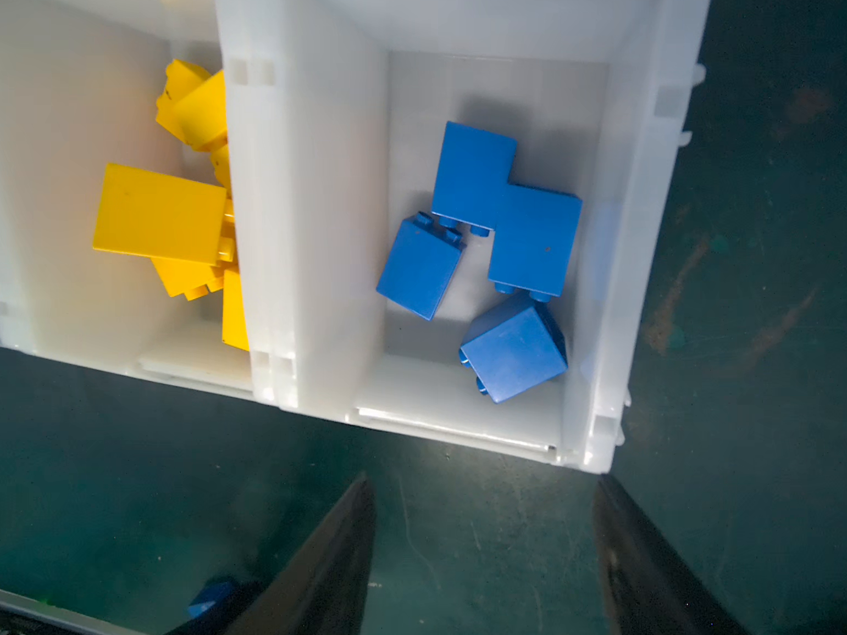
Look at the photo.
> Does the studs-up blue brick at (x=427, y=247) fit in 4.3 cm of space side to side?
Yes.
